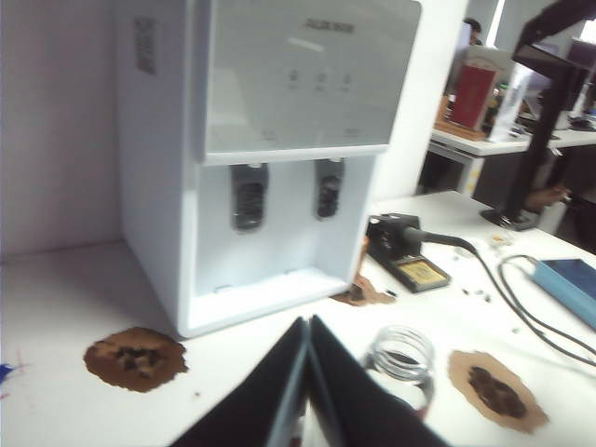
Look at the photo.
How far does the dispenser at (280,85) lie from the point of view of this shot? Round it.
0.36 metres
Which of the two, the spot at (12,128) or the spot at (186,229), is further from the camera?
the spot at (12,128)
How far into the scene is the baffle at (249,196), counting from the camera? Round it.
0.41 metres
Need depth of the spot at (461,18) from the camera. Round it.
0.80 metres
Tell me the distance between the camera and the spot at (298,339). Round it.
0.09 metres
